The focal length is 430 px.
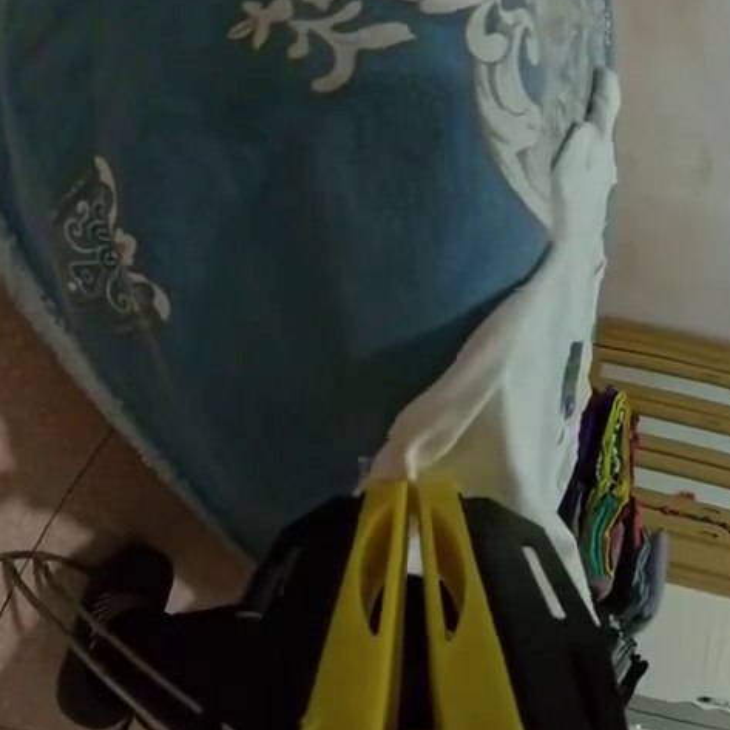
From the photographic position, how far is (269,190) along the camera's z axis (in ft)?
0.884

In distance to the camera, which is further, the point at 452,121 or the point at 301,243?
the point at 301,243

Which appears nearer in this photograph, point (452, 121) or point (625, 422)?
point (452, 121)

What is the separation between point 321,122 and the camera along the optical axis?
228 mm

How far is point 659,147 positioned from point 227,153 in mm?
3674

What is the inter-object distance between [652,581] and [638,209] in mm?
2918

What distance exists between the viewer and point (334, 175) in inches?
9.71

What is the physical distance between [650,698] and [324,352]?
2598 millimetres

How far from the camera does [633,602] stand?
158.4 cm

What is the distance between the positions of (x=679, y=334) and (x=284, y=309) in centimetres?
443.7

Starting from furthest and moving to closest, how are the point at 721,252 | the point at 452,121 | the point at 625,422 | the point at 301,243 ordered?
the point at 721,252 → the point at 625,422 → the point at 301,243 → the point at 452,121

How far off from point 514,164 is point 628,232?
151.96 inches

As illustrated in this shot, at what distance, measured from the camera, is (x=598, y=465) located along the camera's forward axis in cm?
134.0

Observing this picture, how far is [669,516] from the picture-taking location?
7.778 ft

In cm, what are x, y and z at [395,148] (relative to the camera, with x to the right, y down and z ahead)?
(1.4, -11.9, 22.9)

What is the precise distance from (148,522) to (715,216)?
4.061m

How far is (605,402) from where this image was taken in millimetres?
1552

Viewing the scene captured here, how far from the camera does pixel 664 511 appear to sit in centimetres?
240.9

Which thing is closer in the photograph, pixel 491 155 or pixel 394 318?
pixel 491 155

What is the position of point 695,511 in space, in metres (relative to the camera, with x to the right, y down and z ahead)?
(2.308, 0.872, 2.335)

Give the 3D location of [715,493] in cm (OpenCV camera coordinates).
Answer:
(254.6, 75.4, 239.8)

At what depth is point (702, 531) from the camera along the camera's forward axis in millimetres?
2205

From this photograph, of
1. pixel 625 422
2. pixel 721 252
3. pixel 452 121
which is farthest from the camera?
pixel 721 252
